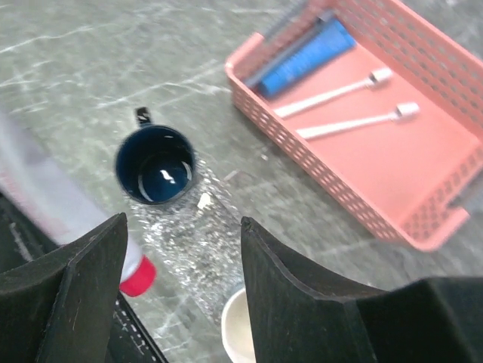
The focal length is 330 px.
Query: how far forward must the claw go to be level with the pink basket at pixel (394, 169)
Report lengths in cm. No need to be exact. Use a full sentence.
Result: The forward offset of the pink basket at pixel (394, 169) from the gripper's fingertips along the approach axis is 20 cm.
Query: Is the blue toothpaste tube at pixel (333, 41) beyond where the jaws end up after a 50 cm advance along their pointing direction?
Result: nope
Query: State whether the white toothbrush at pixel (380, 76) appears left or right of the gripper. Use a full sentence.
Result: Relative to the end effector, the white toothbrush at pixel (380, 76) falls on the right.
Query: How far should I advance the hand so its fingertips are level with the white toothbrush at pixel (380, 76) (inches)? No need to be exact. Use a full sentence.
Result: The axial distance from the jaws to the white toothbrush at pixel (380, 76) is 12 in.
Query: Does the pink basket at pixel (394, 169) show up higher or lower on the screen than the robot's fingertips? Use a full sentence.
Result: The pink basket at pixel (394, 169) is higher in the image.
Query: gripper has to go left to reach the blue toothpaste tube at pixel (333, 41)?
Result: nope
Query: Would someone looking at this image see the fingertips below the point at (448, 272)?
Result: Nope.
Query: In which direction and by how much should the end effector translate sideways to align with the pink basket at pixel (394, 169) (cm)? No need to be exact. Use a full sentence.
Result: The lateral move that lines the hand up with the pink basket at pixel (394, 169) is 26 cm to the right.
